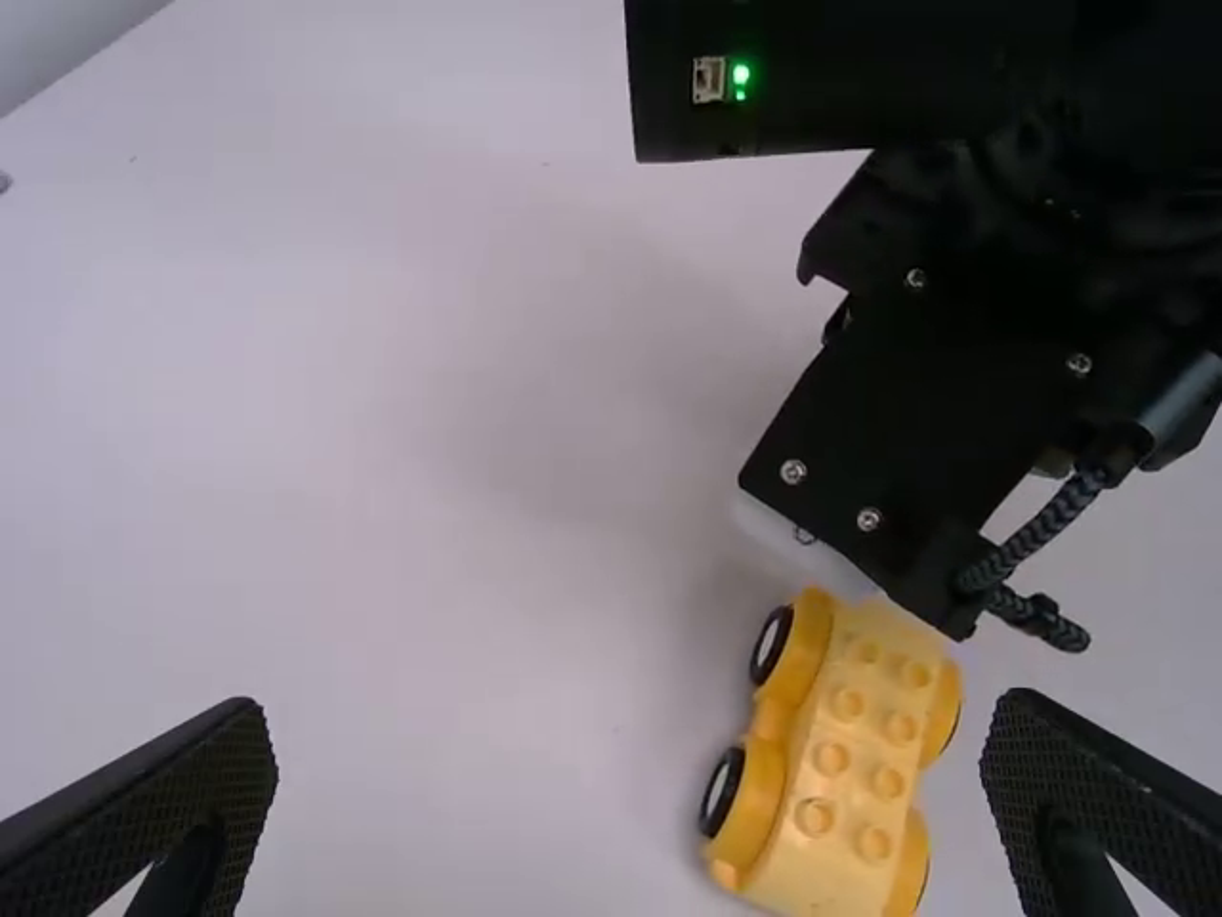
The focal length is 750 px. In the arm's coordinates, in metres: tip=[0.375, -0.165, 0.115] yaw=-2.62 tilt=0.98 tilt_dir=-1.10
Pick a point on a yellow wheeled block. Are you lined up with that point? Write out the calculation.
Yellow wheeled block: pixel (856, 744)
Where the gripper would land if lowered straight down: (592, 824)
Error right in the picture ≈ 0.072 m
Error up in the picture ≈ 0.019 m
Picture right, in the arm's axes = (cos(yaw), sin(yaw)) = (cos(-2.62), sin(-2.62)) = (-0.867, -0.498)
Picture up, in the arm's axes = (-sin(yaw), cos(yaw)) = (0.498, -0.867)
Move = error right × picture right + error up × picture up = 0.072 × (-0.867, -0.498) + 0.019 × (0.498, -0.867) = (-0.053, -0.052) m
Goal = tip + move = (0.375, -0.165) + (-0.053, -0.052) = (0.322, -0.217) m
Distance to move = √((-0.053)² + (-0.052)²) = 0.074 m
Lined up (within 0.02 m)? 0.074 ≥ 0.02, so no
